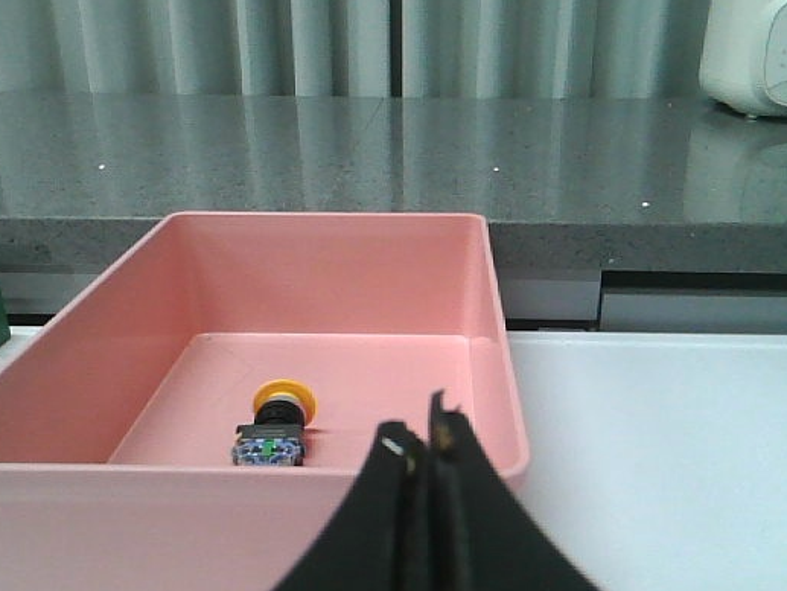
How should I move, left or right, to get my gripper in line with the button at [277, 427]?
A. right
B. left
B.
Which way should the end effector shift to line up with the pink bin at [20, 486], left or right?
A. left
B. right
A.
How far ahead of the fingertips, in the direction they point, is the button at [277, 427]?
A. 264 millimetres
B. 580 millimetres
A.
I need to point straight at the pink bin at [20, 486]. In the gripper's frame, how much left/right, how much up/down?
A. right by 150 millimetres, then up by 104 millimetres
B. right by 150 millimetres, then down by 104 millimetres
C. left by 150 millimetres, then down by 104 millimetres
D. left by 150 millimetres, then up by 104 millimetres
C.
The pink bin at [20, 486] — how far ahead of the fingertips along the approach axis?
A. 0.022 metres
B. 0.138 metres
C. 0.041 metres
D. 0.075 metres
B.
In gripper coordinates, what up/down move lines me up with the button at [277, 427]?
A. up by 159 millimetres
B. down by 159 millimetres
B.
